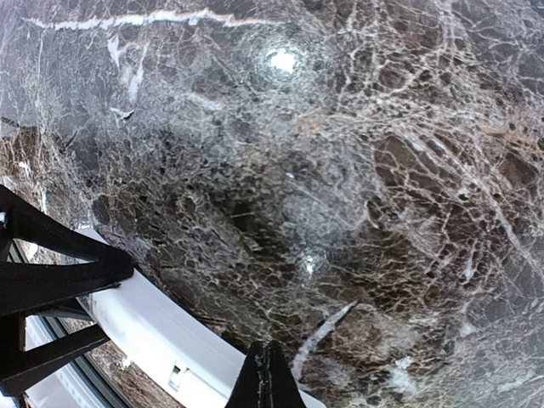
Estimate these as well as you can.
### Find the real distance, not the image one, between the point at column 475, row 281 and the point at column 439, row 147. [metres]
~0.043m

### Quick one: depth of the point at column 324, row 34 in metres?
Roughly 0.080m.

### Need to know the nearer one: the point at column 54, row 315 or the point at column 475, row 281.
That would be the point at column 475, row 281.

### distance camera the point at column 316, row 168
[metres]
Looks like 0.088m.

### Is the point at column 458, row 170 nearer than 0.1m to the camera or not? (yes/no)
Yes

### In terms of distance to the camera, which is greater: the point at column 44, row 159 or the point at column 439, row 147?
The point at column 44, row 159, it's more distant.

